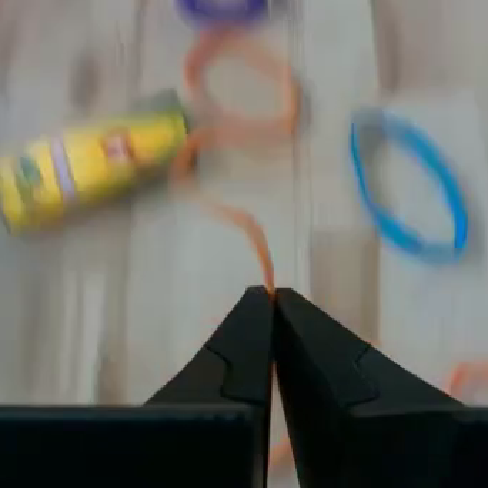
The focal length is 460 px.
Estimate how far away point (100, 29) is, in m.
0.264
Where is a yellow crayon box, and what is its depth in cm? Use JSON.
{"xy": [82, 166], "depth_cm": 22.1}
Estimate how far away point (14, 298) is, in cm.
21.8
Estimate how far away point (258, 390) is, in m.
0.063
